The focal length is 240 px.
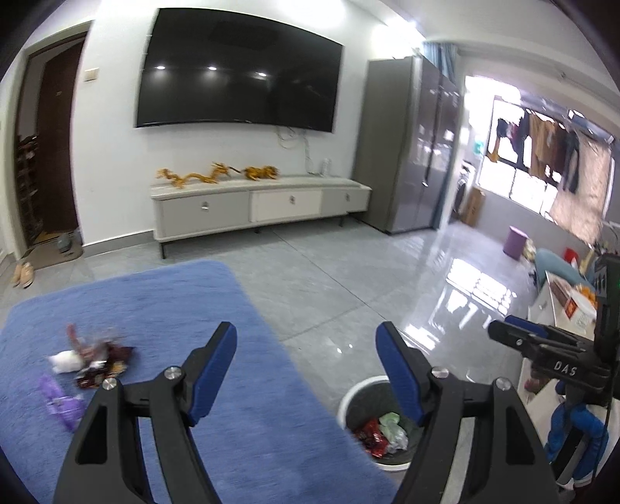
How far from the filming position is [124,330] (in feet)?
0.923

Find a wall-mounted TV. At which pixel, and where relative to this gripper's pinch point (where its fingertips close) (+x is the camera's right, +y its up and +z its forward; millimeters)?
(240,69), offset (-446, 1326, 1045)

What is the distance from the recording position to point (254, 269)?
136.2 cm

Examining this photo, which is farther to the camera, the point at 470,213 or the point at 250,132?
the point at 470,213

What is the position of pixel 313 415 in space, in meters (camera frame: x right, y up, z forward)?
(0.008, -0.178, 0.233)

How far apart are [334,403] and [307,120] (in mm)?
1891

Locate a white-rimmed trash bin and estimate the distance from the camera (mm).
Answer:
(350,403), 464 mm

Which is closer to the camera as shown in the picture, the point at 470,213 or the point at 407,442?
the point at 407,442

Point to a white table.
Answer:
(558,310)

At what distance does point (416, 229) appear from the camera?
249.9cm

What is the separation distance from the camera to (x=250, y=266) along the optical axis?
1385mm

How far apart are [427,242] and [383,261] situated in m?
0.892

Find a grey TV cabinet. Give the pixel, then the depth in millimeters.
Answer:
(259,201), 1566 millimeters

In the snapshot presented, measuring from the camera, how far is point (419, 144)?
180.0cm

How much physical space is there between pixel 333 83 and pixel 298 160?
78.6cm

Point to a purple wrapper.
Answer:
(60, 401)

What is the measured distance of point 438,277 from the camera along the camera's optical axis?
158.4cm

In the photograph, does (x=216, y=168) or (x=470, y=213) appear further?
(x=470, y=213)

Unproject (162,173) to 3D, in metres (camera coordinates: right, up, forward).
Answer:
(-0.875, 0.536, 1.184)

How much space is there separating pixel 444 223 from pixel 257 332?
3.069m

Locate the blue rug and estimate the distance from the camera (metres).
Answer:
[174, 310], 0.345 metres

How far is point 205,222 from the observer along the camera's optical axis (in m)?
1.392

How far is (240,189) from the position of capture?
143.6 centimetres
